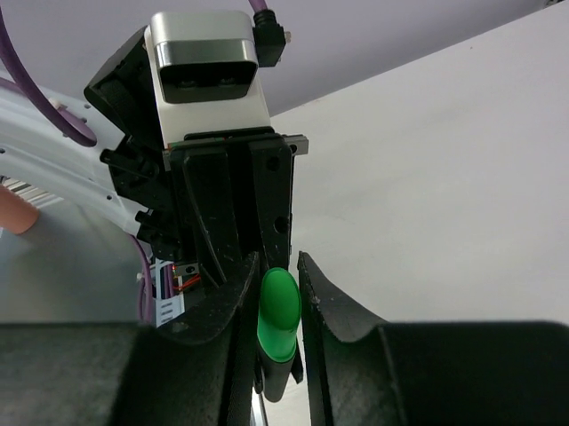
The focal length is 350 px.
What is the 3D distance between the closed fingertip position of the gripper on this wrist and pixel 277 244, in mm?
32

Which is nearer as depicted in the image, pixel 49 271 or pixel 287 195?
pixel 287 195

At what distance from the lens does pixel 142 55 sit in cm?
20.9

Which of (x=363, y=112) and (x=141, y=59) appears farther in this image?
(x=363, y=112)

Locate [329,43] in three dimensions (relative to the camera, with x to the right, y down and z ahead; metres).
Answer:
(0.086, -0.316, 0.640)

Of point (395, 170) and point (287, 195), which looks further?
point (395, 170)

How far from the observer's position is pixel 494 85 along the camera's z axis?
0.56m

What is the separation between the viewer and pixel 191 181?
0.17 m

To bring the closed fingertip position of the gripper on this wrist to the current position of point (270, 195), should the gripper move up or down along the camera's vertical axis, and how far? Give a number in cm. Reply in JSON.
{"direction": "up", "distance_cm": 3.0}

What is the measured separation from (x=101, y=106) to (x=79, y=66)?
41.5 cm

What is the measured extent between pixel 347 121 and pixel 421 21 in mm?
257

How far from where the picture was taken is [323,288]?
0.10 meters

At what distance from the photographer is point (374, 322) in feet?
0.26

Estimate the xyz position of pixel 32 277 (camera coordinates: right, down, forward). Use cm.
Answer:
(-43.5, 11.0, 59.6)

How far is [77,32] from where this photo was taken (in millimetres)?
526

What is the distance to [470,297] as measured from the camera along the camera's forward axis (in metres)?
0.40

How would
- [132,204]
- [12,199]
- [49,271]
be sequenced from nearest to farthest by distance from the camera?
1. [132,204]
2. [49,271]
3. [12,199]

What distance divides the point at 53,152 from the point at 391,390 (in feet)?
1.17

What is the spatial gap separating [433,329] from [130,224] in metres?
0.40

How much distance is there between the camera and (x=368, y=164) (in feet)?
1.77

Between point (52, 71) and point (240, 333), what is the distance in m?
0.65

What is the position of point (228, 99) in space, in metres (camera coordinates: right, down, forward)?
(-0.028, -0.059, 0.179)

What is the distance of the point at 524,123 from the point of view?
19.85 inches

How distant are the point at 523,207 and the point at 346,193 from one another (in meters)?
0.23

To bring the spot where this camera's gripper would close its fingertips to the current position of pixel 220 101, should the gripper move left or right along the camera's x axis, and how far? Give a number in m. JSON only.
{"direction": "left", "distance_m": 0.030}

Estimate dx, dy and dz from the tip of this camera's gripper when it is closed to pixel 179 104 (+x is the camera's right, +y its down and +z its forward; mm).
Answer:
(-50, -76, 26)

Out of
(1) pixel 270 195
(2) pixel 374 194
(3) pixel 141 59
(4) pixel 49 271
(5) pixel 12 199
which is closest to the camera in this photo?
(1) pixel 270 195
